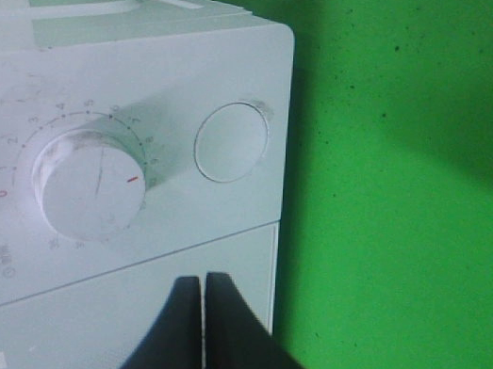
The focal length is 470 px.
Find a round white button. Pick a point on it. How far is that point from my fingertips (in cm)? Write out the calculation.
Where the fingertips would meet: at (193, 310), depth ≈ 12.0 cm
Round white button: at (230, 140), depth ≈ 19.2 cm
Ahead = object depth - fingertip depth = 19.2 - 12.0 = 7.2 cm
Right of the fingertips ≈ 1.5 cm
Down from the fingertips ≈ -5.0 cm
Total distance = √(ahead² + right² + down²) = √(7.2² + 1.5² + (-5.0)²) = 8.9 cm
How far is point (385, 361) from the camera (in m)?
0.195
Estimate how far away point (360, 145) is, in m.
0.187
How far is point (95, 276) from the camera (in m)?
0.193
